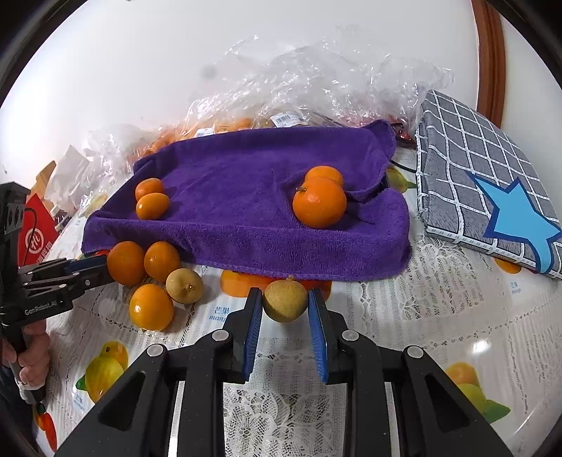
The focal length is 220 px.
Question: In terms of distance from the camera, is the towel at 231,186 closer or farther than the pale fruit at 184,284?
Answer: farther

Question: In the wrist camera image, does the pale fruit at 184,284 need to be moved right or left to be at the yellow-brown round fruit at 285,297?
Answer: right

Question: From this view, does the yellow-brown round fruit at 285,297 appear wider than 0.011 m? Yes or no?
Answer: yes

Question: So to get the towel at 231,186 to the yellow-brown round fruit at 285,297, are we moving it closer to the camera or farther from the camera?
Answer: closer

Question: To reach the towel at 231,186, which vertical direction in the picture must the pale fruit at 184,284 travel?
Answer: up

